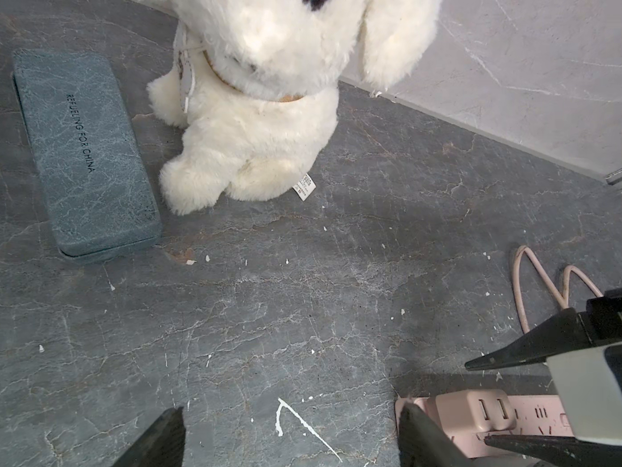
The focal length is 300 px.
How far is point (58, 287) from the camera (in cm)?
21.2
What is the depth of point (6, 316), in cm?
19.7
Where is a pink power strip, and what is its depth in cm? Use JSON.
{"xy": [538, 410], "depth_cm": 29.2}
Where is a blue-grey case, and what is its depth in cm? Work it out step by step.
Location: (97, 188)
Edge pixels: (59, 51), (115, 255)
Apparent span = √((115 − 59)² + (255 − 51)²) = 212 px
True span ≈ 16.2 cm
Depth = focal length × true span ÷ apparent span = 300 × 16.2 ÷ 212 = 22.9 cm
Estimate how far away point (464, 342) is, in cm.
33.0
